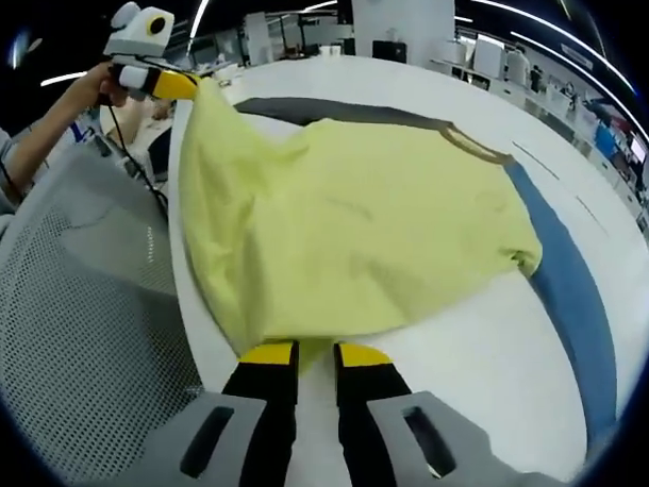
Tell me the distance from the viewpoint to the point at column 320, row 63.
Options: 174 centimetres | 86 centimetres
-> 86 centimetres
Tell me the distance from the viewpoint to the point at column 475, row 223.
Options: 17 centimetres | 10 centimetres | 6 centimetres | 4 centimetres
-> 17 centimetres
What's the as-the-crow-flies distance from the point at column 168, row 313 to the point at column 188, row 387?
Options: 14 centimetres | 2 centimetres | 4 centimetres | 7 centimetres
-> 7 centimetres
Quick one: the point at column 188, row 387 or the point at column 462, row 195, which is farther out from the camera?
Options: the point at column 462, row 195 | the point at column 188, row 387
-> the point at column 462, row 195
